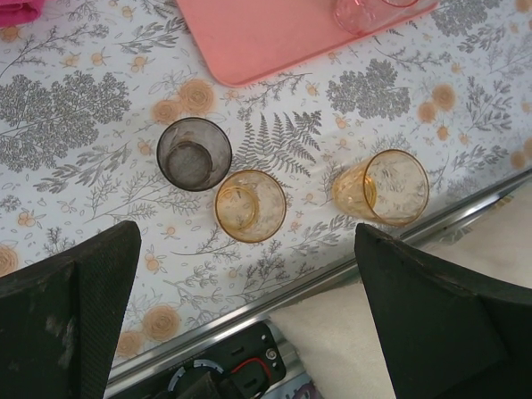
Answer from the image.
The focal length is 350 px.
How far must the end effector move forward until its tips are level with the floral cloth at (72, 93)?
0.25m
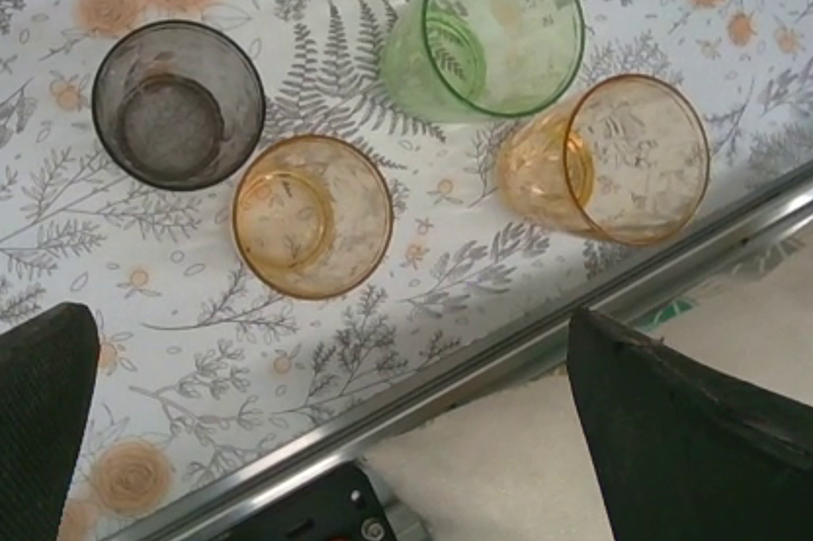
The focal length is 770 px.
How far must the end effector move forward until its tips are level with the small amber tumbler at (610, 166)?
0.25m
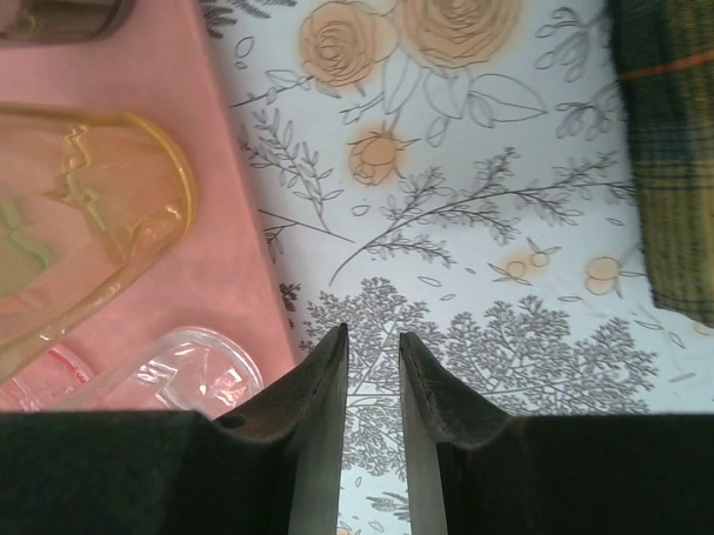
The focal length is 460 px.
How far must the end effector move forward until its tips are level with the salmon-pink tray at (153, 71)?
0.09m
